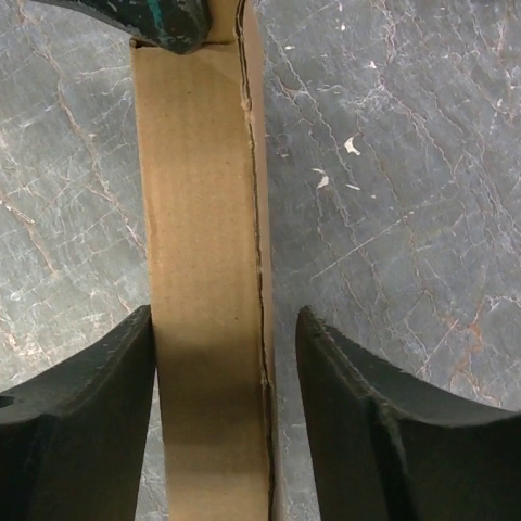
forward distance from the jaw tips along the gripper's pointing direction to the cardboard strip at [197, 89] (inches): 1.2
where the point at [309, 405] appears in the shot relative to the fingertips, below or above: below
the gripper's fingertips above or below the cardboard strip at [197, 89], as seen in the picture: below
